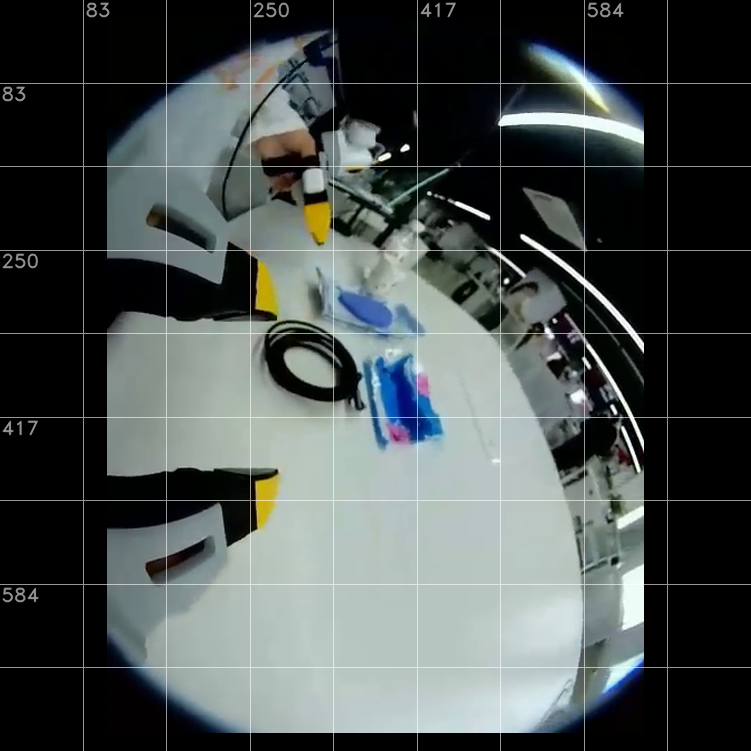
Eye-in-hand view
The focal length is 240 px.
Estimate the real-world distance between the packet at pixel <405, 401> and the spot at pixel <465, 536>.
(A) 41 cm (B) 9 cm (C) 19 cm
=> C
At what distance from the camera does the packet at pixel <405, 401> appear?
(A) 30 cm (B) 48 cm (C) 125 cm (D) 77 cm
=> A
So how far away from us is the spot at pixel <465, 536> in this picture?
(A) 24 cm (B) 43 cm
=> A
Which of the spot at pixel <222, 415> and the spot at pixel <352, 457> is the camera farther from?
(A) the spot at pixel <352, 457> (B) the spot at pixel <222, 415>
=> A
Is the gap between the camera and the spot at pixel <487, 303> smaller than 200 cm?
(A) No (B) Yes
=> A
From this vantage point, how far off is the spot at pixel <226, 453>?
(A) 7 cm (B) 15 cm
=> B
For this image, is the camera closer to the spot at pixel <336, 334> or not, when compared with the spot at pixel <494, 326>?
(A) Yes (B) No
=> A
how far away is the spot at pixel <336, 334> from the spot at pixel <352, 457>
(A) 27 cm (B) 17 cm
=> B
